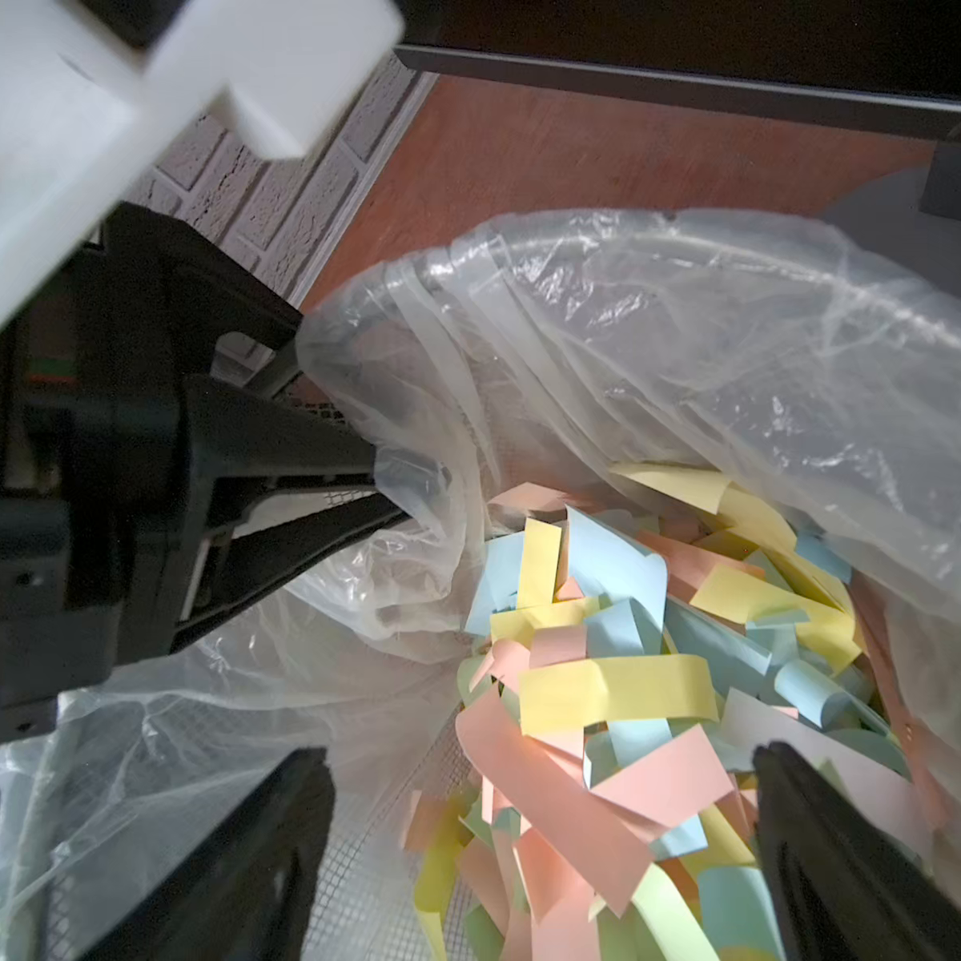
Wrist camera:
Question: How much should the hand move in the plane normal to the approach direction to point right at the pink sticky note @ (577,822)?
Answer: 0.8 centimeters to the right / 6.5 centimeters down.

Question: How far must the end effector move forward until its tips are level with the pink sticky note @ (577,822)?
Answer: About 3.4 centimeters.

